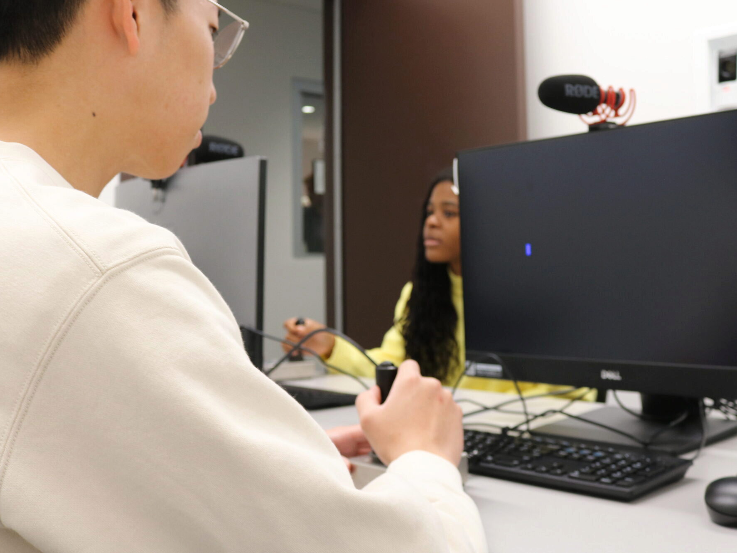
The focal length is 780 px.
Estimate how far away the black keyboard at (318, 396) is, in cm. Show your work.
Edge pixels: (280, 385), (356, 396)
Physical size across the line of sight ≈ 14.7 cm
Apparent size = √((356 - 280)² + (396 - 385)²) = 77 px
Distance = focal length · physical size / apparent size = 780 · 14.7 / 77 = 148.9 cm
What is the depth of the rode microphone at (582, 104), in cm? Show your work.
Edge pixels: (539, 85), (633, 113)
Physical size across the line of sight ≈ 15.7 cm
Apparent size = √((633 - 539)² + (113 - 85)²) = 98 px
Distance = focal length · physical size / apparent size = 780 · 15.7 / 98 = 125.0 cm
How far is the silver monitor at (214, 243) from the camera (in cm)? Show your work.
Edge pixels: (259, 157), (259, 330)
Physical size across the line of sight ≈ 30.0 cm
Apparent size = 330 - 157 = 173 px
Distance = focal length · physical size / apparent size = 780 · 30.0 / 173 = 135.3 cm
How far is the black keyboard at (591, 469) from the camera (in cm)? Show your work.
Edge pixels: (464, 441), (683, 477)
Physical size across the line of sight ≈ 27.1 cm
Apparent size = √((683 - 464)² + (477 - 441)²) = 222 px
Distance = focal length · physical size / apparent size = 780 · 27.1 / 222 = 95.2 cm
